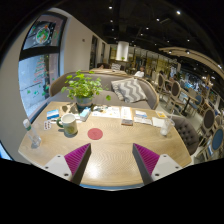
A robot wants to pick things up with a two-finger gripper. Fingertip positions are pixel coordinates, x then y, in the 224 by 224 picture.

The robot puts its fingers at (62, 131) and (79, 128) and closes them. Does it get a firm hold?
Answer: No

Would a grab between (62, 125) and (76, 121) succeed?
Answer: Yes

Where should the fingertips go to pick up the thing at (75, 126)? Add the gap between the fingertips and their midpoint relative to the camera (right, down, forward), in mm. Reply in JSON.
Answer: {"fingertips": [[61, 124], [76, 120]], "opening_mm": 90, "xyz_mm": [-237, 58, 440]}

